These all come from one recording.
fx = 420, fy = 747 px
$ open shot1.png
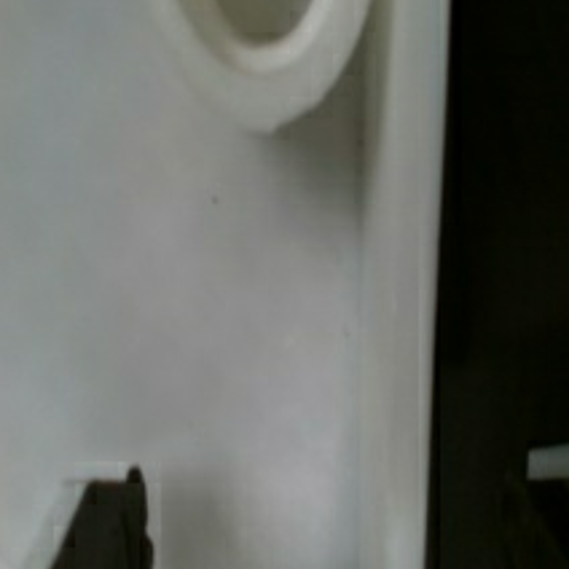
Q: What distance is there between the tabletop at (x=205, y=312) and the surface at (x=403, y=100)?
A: ~0.048 m
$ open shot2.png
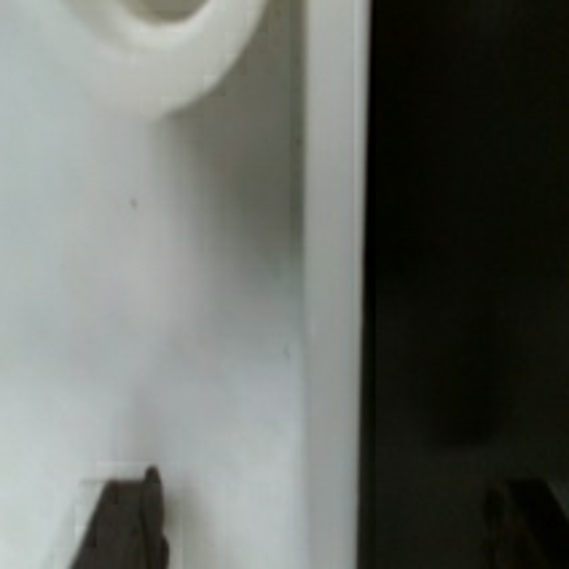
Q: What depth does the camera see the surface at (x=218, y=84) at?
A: ~0.078 m
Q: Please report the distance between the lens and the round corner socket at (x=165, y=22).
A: ~0.076 m
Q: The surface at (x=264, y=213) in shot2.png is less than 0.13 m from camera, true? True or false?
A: true
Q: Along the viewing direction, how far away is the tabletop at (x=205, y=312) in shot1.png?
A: ~0.091 m
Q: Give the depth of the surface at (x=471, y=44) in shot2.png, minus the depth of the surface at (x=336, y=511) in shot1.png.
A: -0.023 m
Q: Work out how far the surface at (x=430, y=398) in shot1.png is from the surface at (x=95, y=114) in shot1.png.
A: ~0.081 m
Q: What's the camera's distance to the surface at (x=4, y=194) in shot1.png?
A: ~0.085 m
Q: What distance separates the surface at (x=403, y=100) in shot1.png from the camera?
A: ~0.086 m
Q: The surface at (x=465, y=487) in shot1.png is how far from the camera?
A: ~0.104 m
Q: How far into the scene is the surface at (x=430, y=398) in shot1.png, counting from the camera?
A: ~0.100 m
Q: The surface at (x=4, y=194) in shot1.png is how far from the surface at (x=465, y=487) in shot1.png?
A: ~0.109 m
